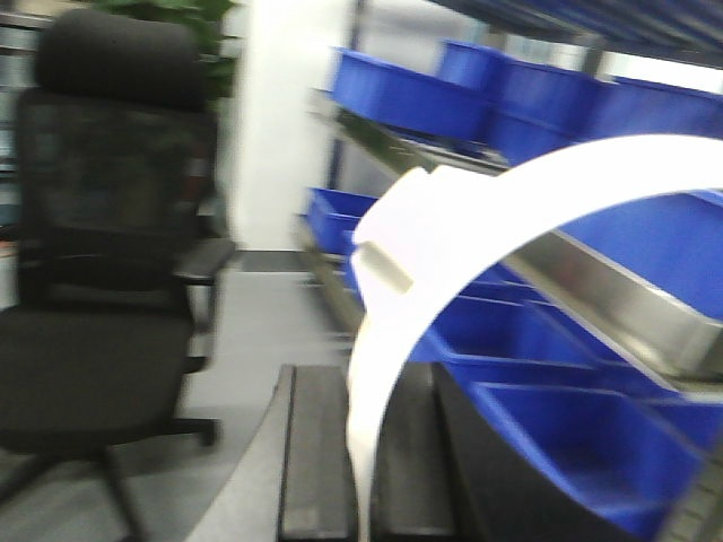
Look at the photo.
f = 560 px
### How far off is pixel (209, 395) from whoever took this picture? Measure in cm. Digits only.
181.3

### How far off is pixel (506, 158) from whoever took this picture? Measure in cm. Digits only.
189.6

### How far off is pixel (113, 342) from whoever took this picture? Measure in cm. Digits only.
133.7

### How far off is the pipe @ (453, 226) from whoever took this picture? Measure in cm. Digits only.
10.0

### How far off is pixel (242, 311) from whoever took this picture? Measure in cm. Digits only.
231.0

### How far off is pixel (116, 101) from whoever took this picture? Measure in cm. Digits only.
145.5

